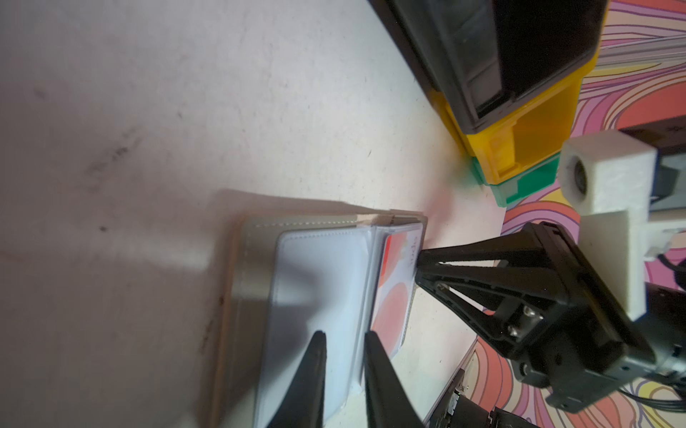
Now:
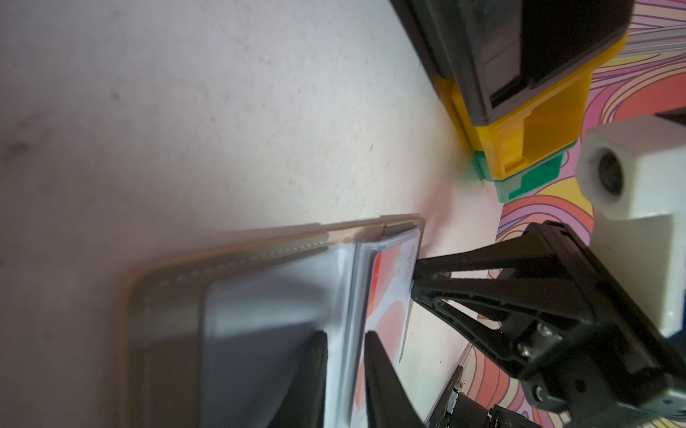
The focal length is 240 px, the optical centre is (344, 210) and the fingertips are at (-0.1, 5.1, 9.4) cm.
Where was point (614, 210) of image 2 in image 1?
[582, 207]
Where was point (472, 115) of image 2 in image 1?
[462, 125]
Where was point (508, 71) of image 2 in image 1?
[491, 86]
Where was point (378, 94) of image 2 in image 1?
[376, 107]
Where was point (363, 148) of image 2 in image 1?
[362, 153]
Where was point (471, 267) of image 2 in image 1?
[468, 258]
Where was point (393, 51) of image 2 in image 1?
[390, 70]
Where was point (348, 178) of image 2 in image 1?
[349, 179]
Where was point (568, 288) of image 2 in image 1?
[549, 275]
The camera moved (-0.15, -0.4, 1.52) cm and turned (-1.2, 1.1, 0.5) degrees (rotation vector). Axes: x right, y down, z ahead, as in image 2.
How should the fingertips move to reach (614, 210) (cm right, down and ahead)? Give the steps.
Match in image 1: (582, 207)
Lens distortion: small
Corrected for the turn = (582, 207) rotated by (1.2, -1.1, -0.5) degrees = (573, 200)
Parallax in x = 573 - 614 = -41 px
Pixels from centre = 573 - 344 = 229 px
Depth = (focal length * move right - pixels from centre * move ahead) / parallax = (240 * (-0.15) - 229 * 1.52) / (-41) = (-36 - 348.08) / (-41) = -384.08 / (-41) = 9.4 cm
Right of the camera = (x - centre x) * depth / focal length = (614 - 344) * 9.4 / 240 = 10.6 cm
Down from the camera = (y - centre y) * depth / focal length = (210 - 210) * 9.4 / 240 = 0.0 cm
Offset = (right, down, depth) - fingertips = (10.6, 0.0, 9.4) - (-0.1, 5.1, 9.4) = (10.7, -5.1, 0.0) cm
Would closing now pinch that exact spot? no
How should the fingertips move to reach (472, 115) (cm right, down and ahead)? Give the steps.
Match in image 1: (462, 125)
Lens distortion: small
Corrected for the turn = (462, 125) rotated by (1.2, -1.1, -0.5) degrees = (456, 119)
Parallax in x = 456 - 472 = -16 px
Pixels from centre = 456 - 344 = 112 px
Depth = (focal length * move right - pixels from centre * move ahead) / parallax = (240 * (-0.15) - 112 * 1.52) / (-16) = (-36 - 170.24) / (-16) = -206.24 / (-16) = 12.9 cm
Right of the camera ≈ 6.9 cm
Down from the camera ≈ -4.8 cm
Offset = (right, down, depth) - fingertips = (6.9, -4.8, 12.9) - (-0.1, 5.1, 9.4) = (7.0, -9.9, 3.5) cm
Would closing now pinch that exact spot? no
